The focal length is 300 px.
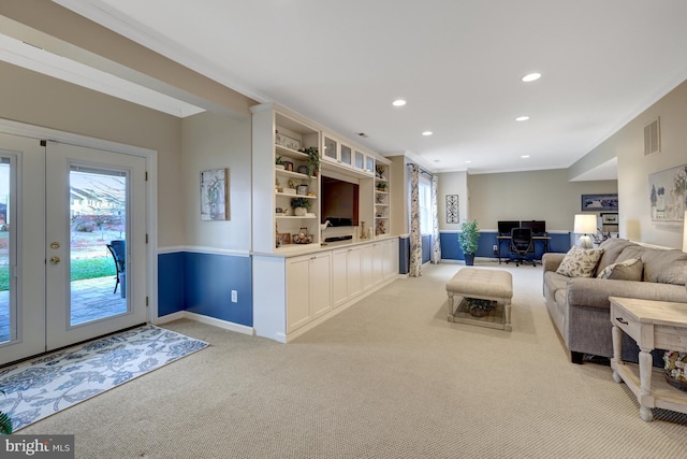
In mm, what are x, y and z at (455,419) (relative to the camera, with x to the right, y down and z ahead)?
(681, 1153, 1803)

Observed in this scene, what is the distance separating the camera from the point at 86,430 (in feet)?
5.72

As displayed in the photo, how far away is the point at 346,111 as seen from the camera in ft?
11.6

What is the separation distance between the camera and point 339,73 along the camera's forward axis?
2.64 m

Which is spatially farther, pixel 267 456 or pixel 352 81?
pixel 352 81

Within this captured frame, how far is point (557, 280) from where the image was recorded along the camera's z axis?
350 cm

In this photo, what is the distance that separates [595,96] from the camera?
3176mm

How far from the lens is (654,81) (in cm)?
284

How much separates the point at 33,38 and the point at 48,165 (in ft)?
4.54

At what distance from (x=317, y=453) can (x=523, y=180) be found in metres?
8.57

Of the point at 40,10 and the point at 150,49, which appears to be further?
the point at 150,49

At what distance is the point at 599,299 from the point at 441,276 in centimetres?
401

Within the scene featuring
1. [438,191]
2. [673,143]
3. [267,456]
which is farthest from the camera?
[438,191]

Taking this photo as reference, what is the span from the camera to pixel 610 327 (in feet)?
7.55

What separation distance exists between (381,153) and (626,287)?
4.32 m

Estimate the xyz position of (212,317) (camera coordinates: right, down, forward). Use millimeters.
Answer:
(-1534, 1027, 3465)

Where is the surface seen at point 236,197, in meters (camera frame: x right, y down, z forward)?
(-1.17, -0.35, 3.25)

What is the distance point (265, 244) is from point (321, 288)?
0.92 metres

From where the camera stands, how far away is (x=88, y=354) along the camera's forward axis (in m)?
2.71

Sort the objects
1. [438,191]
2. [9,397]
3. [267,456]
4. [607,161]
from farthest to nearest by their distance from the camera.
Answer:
[438,191]
[607,161]
[9,397]
[267,456]

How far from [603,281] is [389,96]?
253cm

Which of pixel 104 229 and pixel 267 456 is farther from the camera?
pixel 104 229

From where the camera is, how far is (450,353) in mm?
2705
